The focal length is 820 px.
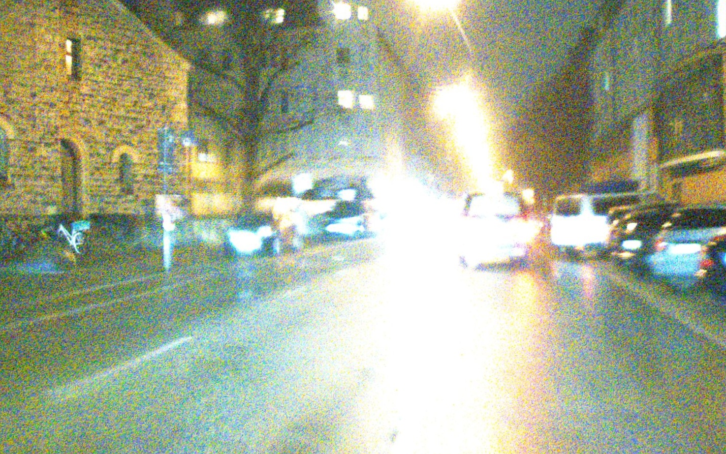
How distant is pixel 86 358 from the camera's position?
861 centimetres

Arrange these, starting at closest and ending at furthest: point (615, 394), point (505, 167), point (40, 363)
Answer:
point (615, 394)
point (40, 363)
point (505, 167)

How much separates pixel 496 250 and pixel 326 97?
158 ft

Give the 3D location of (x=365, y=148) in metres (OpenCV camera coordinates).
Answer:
(0.16, -6.16, 67.30)

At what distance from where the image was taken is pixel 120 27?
30354mm

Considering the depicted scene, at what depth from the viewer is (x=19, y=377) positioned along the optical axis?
25.2ft

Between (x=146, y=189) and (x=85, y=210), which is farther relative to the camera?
(x=146, y=189)

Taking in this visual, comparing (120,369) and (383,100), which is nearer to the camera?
(120,369)

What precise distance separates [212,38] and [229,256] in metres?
47.6

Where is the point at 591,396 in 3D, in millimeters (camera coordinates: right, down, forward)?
(1932, 1369, 6924)

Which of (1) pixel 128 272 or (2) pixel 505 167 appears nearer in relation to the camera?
(1) pixel 128 272

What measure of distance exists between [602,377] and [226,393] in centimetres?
348

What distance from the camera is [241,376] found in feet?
25.1

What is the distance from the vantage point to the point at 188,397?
22.9 feet

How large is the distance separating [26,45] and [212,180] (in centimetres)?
4358

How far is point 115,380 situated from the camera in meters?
7.47

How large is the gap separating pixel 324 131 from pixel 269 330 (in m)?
58.1

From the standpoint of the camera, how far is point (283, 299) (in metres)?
14.1

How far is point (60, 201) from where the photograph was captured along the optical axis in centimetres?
2690

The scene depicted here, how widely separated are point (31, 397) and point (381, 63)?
6229cm

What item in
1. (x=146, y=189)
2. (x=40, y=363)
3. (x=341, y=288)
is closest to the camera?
(x=40, y=363)

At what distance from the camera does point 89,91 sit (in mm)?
29199

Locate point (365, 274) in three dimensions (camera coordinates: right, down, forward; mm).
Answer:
(56, 1034, 18800)
